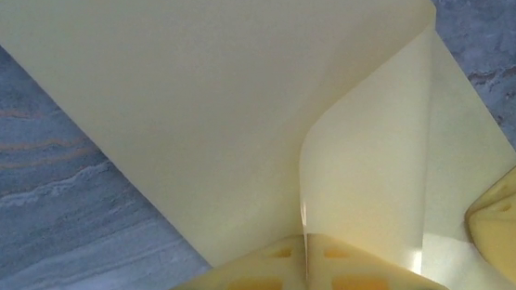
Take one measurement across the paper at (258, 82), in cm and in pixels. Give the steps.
Actual size ≈ 12.3 cm
Edges: (39, 82), (468, 82)
Size in pixels = 468 - 39 = 429 px
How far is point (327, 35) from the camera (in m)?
0.10
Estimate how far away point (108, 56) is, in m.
0.09
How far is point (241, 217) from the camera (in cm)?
9.6
